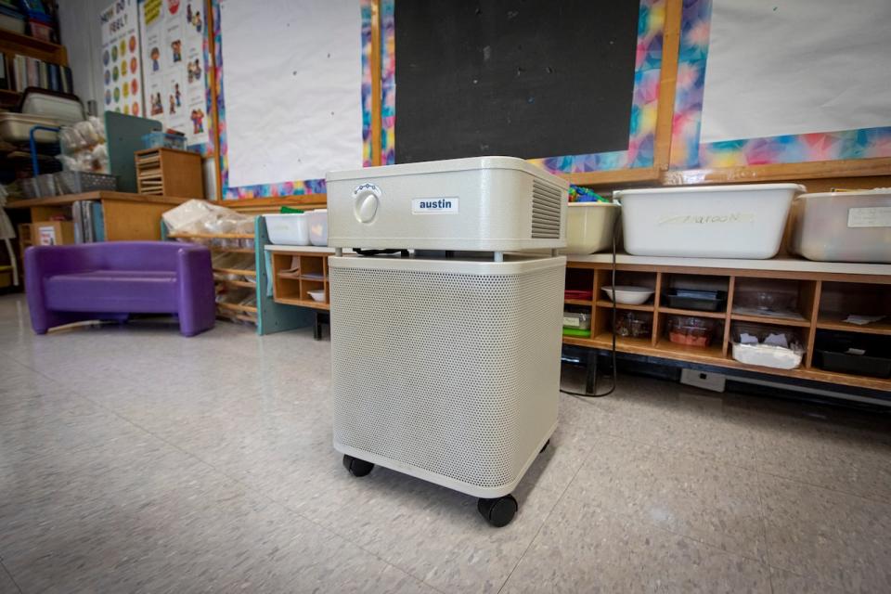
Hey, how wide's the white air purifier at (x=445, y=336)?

Around 41.3 cm.

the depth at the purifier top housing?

Around 81.7 cm.

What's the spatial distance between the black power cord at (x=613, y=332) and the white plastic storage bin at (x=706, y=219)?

Around 36.8 cm.

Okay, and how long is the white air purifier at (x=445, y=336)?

Around 65.8 cm.

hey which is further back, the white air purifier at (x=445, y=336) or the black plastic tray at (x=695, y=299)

The black plastic tray.

